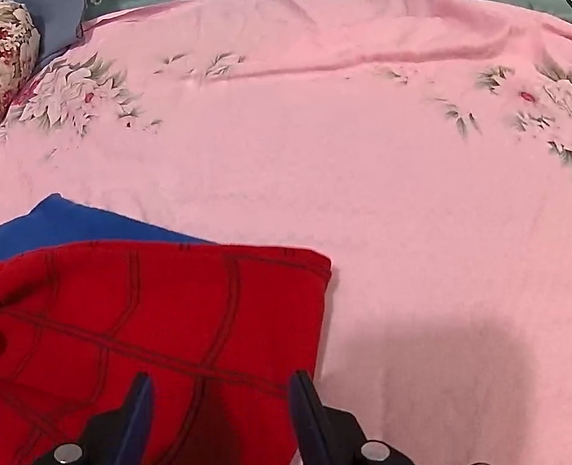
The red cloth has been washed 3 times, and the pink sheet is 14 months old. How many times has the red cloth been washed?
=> 3 times
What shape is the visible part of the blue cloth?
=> Roughly triangular
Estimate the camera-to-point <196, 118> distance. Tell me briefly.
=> Roughly 30.8 cm from the viewpoint.
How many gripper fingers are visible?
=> There are two gripper fingers.
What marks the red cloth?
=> It has dark lines crossing it like a web or grid.
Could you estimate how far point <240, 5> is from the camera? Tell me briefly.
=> Roughly 45.9 cm.
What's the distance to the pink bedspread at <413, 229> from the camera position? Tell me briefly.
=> About 20.9 cm.
